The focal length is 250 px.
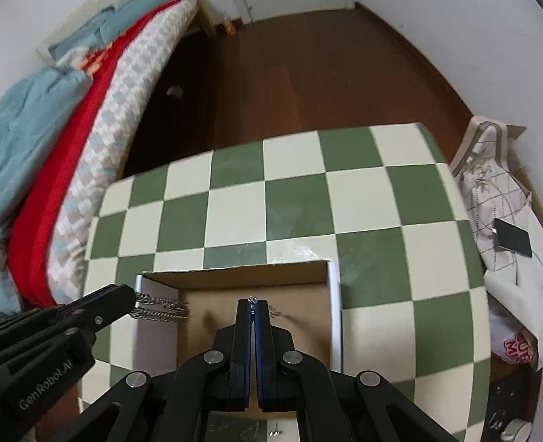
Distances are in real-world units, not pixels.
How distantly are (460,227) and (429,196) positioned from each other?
0.167 ft

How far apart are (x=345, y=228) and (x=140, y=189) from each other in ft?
0.986

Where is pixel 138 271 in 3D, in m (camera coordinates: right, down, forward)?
(-0.172, 0.063, 0.285)

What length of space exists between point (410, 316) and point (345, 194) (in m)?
0.145

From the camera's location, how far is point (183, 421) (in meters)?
0.043

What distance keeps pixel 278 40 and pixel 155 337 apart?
1647 millimetres

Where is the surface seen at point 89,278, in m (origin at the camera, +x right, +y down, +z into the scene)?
(-0.280, 0.084, 0.302)

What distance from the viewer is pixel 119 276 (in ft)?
0.952

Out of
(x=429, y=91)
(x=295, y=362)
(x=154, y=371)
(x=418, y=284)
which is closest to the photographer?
(x=295, y=362)

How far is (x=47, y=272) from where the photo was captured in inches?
11.85

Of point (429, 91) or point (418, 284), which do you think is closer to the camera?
point (418, 284)

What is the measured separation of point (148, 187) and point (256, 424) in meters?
0.345

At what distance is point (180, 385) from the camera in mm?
56

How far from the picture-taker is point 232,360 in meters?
0.073

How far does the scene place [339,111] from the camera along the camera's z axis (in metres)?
0.886

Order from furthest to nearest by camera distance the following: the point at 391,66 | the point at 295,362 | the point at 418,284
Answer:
the point at 391,66 → the point at 418,284 → the point at 295,362

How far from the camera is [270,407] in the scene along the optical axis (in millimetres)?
60

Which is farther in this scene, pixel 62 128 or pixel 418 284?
pixel 62 128

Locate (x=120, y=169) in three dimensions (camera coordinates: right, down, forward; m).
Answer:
(-0.339, -0.124, 0.485)

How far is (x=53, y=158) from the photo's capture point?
42.4 cm

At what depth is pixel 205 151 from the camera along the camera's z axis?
0.942m

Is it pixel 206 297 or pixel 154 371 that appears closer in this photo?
pixel 154 371

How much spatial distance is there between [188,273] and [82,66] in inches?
65.18
